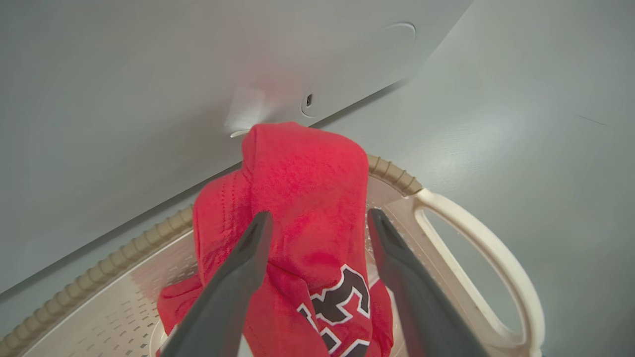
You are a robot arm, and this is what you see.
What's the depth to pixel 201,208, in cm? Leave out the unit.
11.2
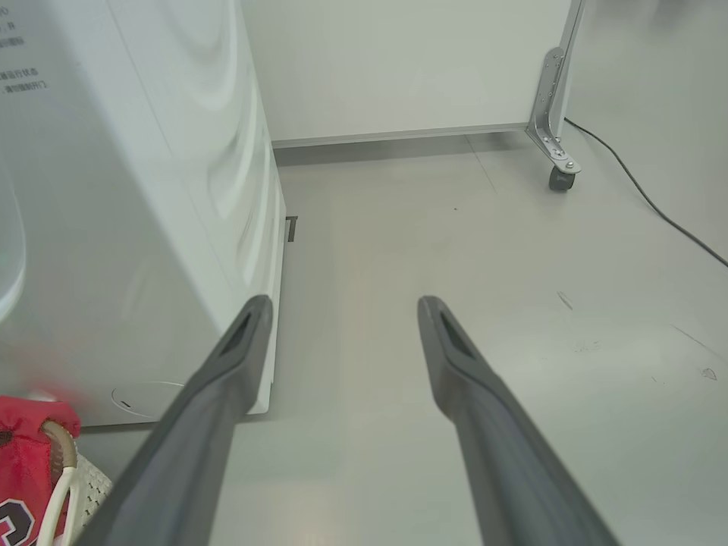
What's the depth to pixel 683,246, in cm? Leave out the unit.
75.3
